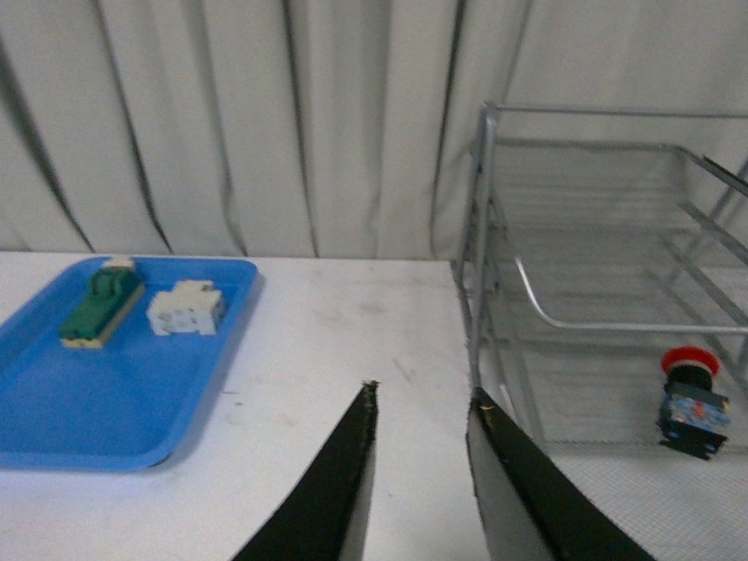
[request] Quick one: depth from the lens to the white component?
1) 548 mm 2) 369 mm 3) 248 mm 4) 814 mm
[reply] 1)
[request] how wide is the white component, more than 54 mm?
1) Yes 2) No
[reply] 1)
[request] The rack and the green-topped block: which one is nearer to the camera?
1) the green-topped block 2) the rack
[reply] 2)
